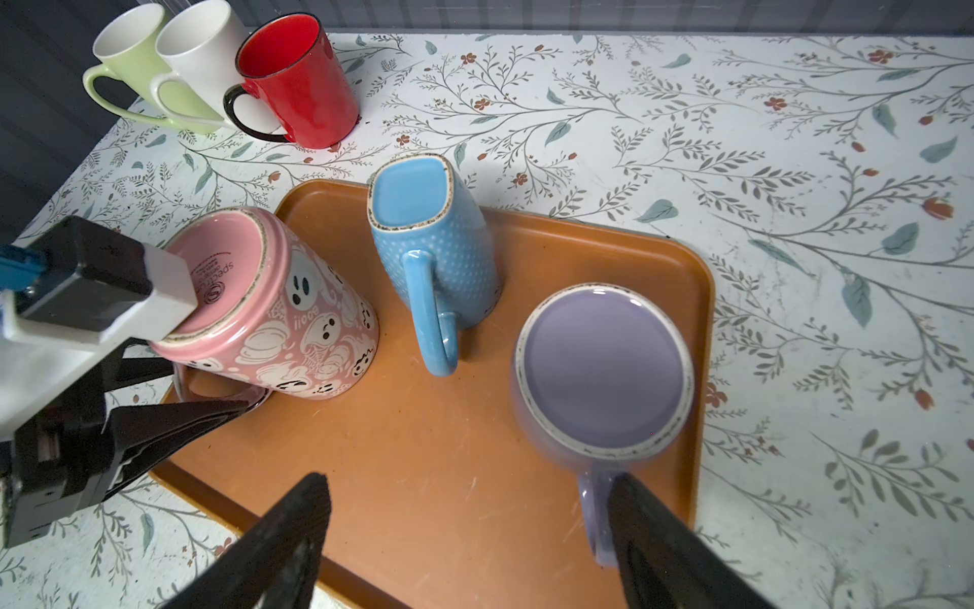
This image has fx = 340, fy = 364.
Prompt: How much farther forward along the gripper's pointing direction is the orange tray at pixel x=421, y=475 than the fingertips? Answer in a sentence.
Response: The orange tray at pixel x=421, y=475 is 9.2 centimeters ahead.

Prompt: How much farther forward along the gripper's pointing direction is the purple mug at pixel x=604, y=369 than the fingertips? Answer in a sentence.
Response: The purple mug at pixel x=604, y=369 is 5.9 centimeters ahead.

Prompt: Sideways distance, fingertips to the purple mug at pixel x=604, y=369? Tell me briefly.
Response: 6.2 centimeters right, approximately.

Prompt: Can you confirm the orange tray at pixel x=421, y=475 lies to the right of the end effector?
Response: no

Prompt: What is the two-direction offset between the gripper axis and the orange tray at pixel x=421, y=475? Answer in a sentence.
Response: It's 2.9 centimeters left and 11.4 centimeters down.

